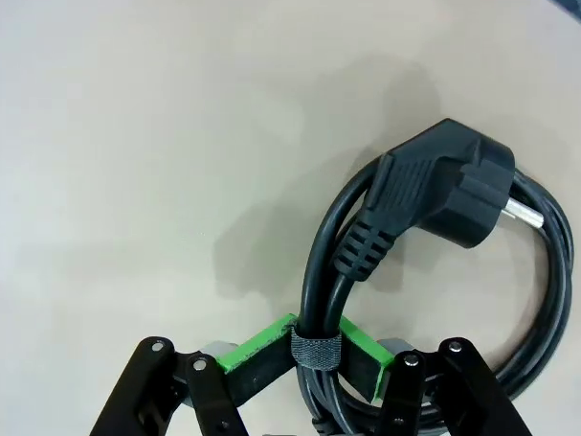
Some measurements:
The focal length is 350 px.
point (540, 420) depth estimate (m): 0.171
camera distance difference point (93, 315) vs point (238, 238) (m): 0.024
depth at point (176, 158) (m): 0.142
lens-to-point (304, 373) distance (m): 0.127
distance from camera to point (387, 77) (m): 0.124
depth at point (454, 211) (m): 0.103
